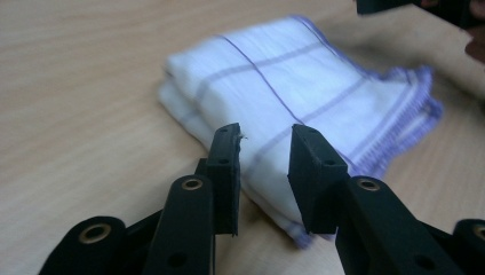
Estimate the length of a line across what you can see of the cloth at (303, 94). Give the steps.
Actual span ≈ 13.3 cm
Edge pixels: (241, 29), (381, 176)
Span in pixels = sqrt((381 - 241)^2 + (176 - 29)^2) = 203 px
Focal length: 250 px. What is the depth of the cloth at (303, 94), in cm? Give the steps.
Distance = focal length * actual span / span in pixels = 250 * 13.3 / 203 = 16.4 cm
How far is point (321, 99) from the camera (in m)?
0.16
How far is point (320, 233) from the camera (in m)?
0.08
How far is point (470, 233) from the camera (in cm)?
5.6
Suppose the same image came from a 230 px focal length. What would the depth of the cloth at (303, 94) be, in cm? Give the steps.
Distance = focal length * actual span / span in pixels = 230 * 13.3 / 203 = 15.1 cm
